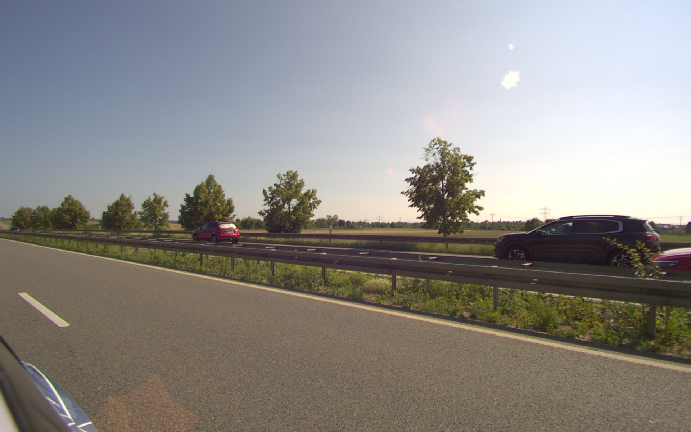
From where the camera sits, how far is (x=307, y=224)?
31.9 metres

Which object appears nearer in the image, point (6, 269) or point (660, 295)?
point (660, 295)

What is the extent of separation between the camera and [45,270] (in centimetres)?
1136

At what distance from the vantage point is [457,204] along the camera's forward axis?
69.7ft

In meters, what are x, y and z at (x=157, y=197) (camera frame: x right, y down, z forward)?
(-26.49, -2.37, 52.06)

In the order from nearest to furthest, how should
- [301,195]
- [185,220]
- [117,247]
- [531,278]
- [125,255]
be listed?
[531,278] < [125,255] < [117,247] < [301,195] < [185,220]

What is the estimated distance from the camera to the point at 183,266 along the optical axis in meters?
12.1

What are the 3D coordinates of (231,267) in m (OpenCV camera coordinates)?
(-3.39, 1.60, 11.17)

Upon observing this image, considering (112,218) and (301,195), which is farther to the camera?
(112,218)

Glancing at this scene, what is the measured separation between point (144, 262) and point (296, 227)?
18947mm

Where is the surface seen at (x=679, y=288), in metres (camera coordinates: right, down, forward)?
(4.06, 0.86, 4.30)

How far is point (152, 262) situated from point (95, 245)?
9.75m

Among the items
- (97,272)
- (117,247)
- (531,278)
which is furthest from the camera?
(117,247)

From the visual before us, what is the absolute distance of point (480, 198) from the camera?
22.3 metres

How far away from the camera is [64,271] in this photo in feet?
35.9

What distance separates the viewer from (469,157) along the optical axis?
870 inches

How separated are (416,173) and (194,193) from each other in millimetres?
28183

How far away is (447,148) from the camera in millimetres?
22696

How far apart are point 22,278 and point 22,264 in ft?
15.4

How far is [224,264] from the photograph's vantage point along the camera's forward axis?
39.5 feet

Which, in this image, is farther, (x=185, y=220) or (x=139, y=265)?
(x=185, y=220)

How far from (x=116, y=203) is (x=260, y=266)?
61255 mm

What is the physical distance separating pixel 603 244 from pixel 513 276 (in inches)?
267
